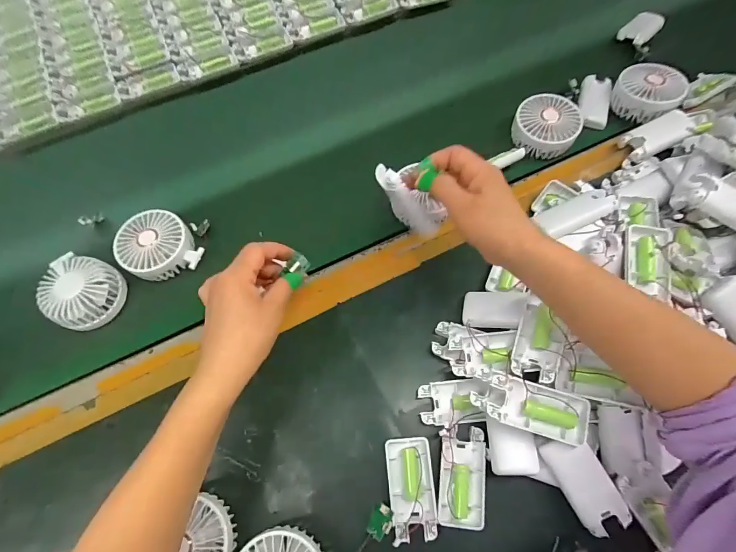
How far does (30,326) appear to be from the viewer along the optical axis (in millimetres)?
502

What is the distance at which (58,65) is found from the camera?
630 mm

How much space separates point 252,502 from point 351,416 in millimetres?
133

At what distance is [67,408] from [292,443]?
257 mm

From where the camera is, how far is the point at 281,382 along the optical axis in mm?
433

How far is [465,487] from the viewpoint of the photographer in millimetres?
373

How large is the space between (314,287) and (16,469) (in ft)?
1.217

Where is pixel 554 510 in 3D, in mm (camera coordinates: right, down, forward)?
(184, 231, 361)

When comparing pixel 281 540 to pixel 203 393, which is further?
pixel 281 540

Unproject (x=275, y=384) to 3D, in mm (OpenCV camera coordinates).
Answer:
(-104, 125, 432)

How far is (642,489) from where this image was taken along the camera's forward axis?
35.2 cm

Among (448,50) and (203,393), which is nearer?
(203,393)

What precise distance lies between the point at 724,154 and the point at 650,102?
150 millimetres

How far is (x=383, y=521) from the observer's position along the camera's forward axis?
0.369 meters

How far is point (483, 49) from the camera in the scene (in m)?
0.607

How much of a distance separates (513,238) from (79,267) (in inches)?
19.33

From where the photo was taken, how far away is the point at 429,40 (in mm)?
652

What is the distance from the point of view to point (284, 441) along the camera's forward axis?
0.414 meters

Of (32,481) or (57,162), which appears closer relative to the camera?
(32,481)

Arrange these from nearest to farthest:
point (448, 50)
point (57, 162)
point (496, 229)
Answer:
point (496, 229), point (57, 162), point (448, 50)

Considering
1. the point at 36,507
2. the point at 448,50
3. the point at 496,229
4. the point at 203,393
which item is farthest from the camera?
the point at 448,50

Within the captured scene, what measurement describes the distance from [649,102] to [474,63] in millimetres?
248

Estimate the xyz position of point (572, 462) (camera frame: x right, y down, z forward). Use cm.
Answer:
(19.6, 18.0, 35.4)
